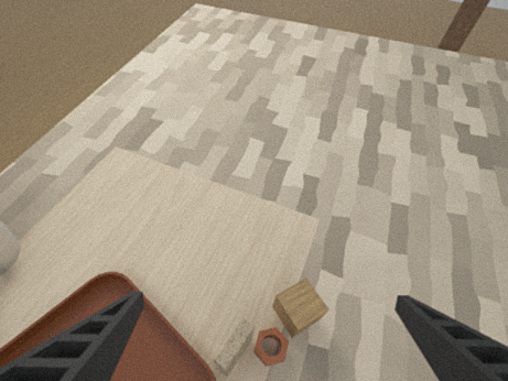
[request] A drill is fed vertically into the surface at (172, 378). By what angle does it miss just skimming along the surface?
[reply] 90°.
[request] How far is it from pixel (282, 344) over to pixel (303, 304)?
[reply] 46 mm.
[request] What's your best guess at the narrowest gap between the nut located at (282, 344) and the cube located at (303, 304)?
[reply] 8 mm.
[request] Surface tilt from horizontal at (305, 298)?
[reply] 0°.
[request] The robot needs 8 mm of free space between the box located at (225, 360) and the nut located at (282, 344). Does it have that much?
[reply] No.
